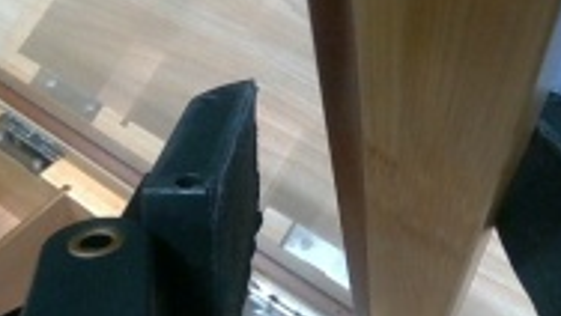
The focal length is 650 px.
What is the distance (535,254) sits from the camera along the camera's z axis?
0.088m

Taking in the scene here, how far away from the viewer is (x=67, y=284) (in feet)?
0.211

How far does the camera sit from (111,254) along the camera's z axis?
0.224ft

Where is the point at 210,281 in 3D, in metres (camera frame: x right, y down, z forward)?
(-0.008, 0.014, 0.077)

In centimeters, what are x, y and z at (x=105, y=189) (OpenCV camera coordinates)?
(-6.8, 1.2, 25.8)

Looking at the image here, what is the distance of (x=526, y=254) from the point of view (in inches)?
3.59

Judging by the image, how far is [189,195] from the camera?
7.3 centimetres

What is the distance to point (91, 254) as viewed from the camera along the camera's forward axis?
69 mm

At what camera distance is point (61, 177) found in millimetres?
261

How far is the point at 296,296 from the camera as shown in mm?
228

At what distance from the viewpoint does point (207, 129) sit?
86 mm

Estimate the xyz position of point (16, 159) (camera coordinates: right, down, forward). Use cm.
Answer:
(-10.7, 0.0, 26.9)
